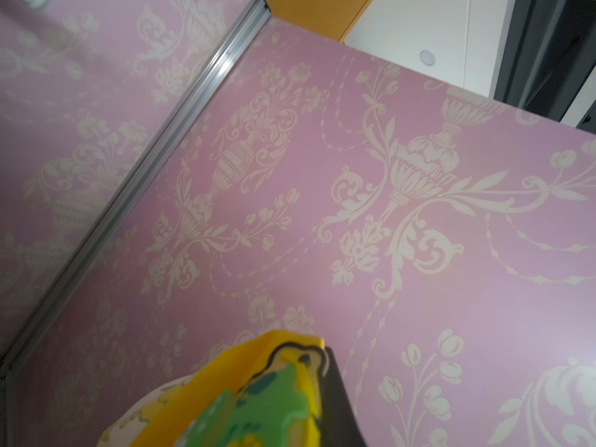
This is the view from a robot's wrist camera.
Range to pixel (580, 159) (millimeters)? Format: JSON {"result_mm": 228}
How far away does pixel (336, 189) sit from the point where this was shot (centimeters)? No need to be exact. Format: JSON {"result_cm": 35}
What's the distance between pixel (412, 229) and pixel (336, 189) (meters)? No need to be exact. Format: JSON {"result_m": 0.11}
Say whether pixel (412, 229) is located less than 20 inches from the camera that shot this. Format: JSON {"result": true}
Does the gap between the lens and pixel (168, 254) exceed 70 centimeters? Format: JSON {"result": false}
